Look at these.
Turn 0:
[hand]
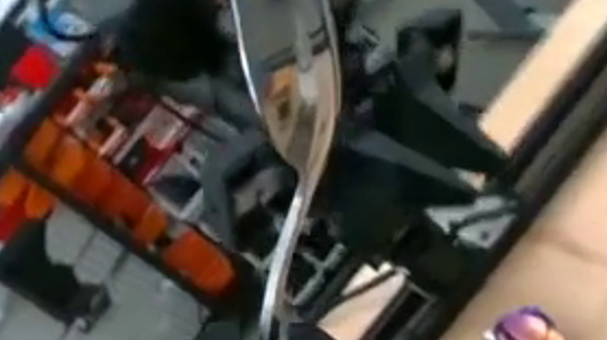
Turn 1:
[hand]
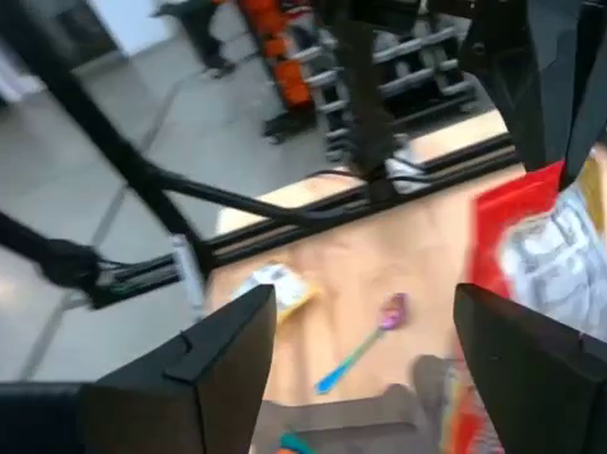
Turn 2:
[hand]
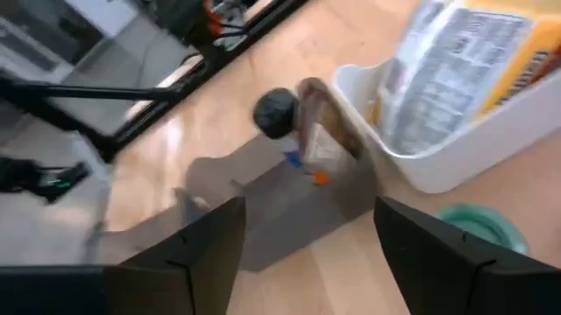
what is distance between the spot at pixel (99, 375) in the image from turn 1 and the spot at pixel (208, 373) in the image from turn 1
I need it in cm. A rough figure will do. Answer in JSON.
{"answer_cm": 229}
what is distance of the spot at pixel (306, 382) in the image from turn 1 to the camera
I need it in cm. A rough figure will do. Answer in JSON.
{"answer_cm": 56}
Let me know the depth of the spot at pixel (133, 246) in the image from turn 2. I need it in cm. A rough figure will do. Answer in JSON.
{"answer_cm": 47}
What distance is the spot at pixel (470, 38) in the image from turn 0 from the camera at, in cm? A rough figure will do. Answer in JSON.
{"answer_cm": 313}
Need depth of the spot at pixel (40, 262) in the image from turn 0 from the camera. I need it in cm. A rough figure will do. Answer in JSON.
{"answer_cm": 409}
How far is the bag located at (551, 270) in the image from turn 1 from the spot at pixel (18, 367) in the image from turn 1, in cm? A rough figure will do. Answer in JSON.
{"answer_cm": 282}
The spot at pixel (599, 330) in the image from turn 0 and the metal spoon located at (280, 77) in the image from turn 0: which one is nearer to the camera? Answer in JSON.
{"answer": "metal spoon located at (280, 77) in the image from turn 0"}
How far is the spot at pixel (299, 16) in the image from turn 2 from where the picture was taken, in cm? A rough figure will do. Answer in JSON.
{"answer_cm": 58}
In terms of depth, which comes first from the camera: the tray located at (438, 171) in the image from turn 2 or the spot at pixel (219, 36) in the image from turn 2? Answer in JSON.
{"answer": "tray located at (438, 171) in the image from turn 2"}
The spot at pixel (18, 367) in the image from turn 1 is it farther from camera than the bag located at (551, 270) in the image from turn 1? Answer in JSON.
{"answer": true}
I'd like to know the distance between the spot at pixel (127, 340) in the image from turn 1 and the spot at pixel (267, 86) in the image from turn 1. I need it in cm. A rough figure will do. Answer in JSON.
{"answer_cm": 181}
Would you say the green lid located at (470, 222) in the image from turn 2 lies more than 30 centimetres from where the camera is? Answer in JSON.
{"answer": false}
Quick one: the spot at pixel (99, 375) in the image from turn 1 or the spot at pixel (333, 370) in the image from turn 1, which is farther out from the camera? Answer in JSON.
{"answer": "spot at pixel (99, 375) in the image from turn 1"}
